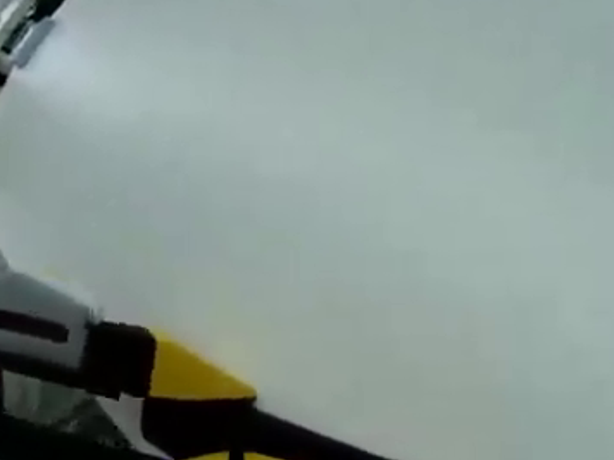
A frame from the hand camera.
Next: the point at column 523, row 310 or the point at column 368, row 23, which is closer to the camera?
The point at column 523, row 310
In the actual world, the point at column 11, row 205 is how far from the point at column 368, row 23? Report lengths in cm.
Approximately 36.1 cm
camera to the point at column 530, row 405 distance pls
Report lengths in cm.
Approximately 10.4 cm
Give the range difference of the point at column 11, row 205 relative to the point at column 376, row 197. Report lengths in cm.
Approximately 13.0 cm
camera to the point at column 199, row 93 distance pls
Report lengths in cm.
Approximately 21.8 cm
How far does the camera sit from the point at column 140, row 164? Report lengths in cm.
Approximately 21.5 cm
Straight-line distance, the point at column 530, row 405 to the point at column 140, row 164? Report lengths in cm.
Approximately 24.3 cm
